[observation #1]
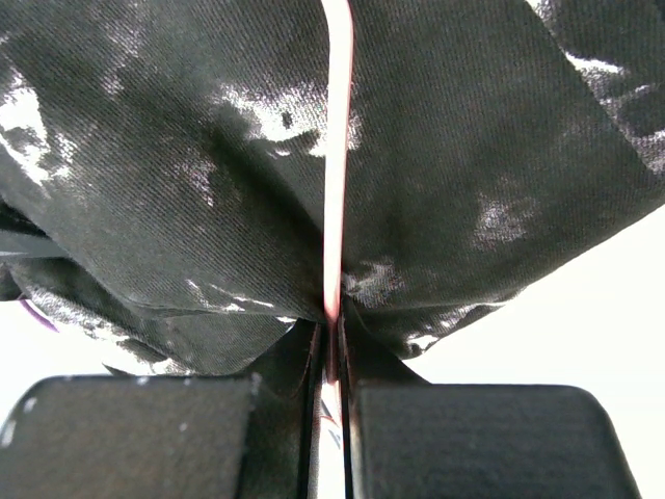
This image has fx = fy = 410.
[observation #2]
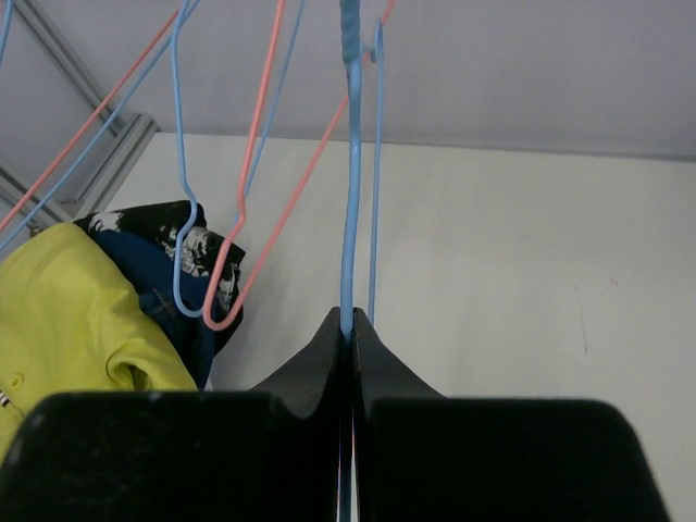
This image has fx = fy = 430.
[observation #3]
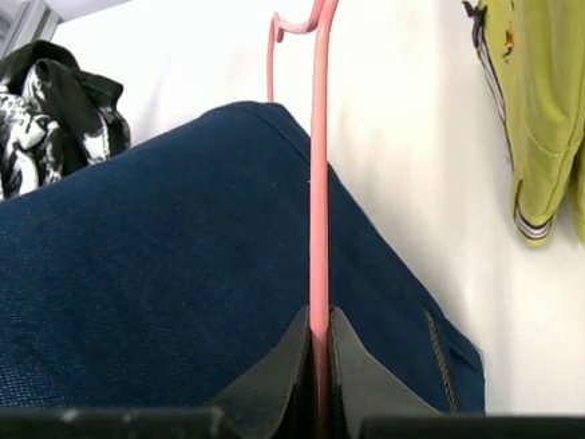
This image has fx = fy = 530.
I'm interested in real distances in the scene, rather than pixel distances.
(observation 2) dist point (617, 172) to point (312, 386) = 70.9 centimetres
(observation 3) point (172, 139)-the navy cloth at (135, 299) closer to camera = The navy cloth at (135, 299)
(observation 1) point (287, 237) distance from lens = 11.9 centimetres
